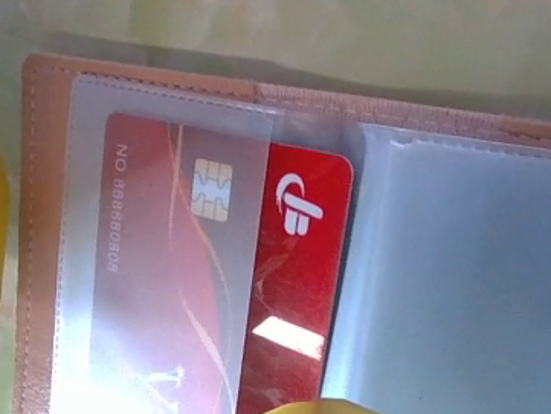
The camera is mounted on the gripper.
Which is farther from the spot the photo was taken from, the spot at (x=142, y=132) or the spot at (x=394, y=118)?
spot at (x=142, y=132)
Which is farther from the spot the photo was taken from, the spot at (x=501, y=315) or the spot at (x=183, y=397)?
spot at (x=183, y=397)
Which is farther from the spot the photo was taken from, the red credit card at (x=302, y=243) or the spot at (x=34, y=20)?
spot at (x=34, y=20)
Which is farther from the spot the photo was taken from, the spot at (x=446, y=118) or the spot at (x=70, y=119)?
spot at (x=70, y=119)
How far apart are the spot at (x=501, y=315) and the red credit card at (x=302, y=243) in real space, point to point? Measure in centimeters. Number only.
3.8
Give an estimate of the distance between the spot at (x=34, y=20) and the spot at (x=183, y=397). Measure in centimeters. Number only.
9.3
